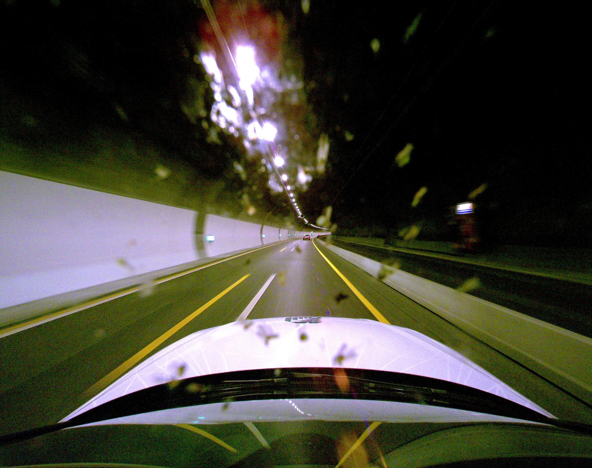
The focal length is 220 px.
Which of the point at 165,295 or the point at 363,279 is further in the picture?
the point at 363,279

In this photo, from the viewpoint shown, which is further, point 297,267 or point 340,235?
point 340,235

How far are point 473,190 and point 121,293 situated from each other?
1634 cm

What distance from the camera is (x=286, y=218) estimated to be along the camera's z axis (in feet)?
177

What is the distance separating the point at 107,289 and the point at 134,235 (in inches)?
135

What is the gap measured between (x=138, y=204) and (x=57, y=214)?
9.49 feet

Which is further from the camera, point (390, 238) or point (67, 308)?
point (390, 238)

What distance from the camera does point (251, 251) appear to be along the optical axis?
66.8ft

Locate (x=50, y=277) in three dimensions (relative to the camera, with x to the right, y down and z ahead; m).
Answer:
(-6.59, 1.17, 5.85)

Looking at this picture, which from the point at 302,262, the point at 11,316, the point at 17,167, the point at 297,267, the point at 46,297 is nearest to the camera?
the point at 11,316

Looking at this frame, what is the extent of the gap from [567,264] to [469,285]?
5.44 m

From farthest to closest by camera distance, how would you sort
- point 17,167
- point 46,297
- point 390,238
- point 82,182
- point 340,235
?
point 340,235, point 390,238, point 82,182, point 46,297, point 17,167

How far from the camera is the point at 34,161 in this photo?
5.34 metres

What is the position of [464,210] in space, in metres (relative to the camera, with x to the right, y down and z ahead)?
(8.78, -1.19, 11.83)

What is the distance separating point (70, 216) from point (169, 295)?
158 inches

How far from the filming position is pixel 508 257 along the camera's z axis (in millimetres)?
10484

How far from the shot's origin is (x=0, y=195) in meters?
4.92

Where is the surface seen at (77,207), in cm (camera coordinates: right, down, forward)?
(-669, -75, 664)

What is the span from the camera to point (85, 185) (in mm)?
6676

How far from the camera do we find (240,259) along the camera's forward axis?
45.5 feet

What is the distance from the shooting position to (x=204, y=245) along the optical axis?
49.9 feet

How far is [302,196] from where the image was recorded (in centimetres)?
3829

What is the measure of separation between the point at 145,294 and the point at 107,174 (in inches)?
175
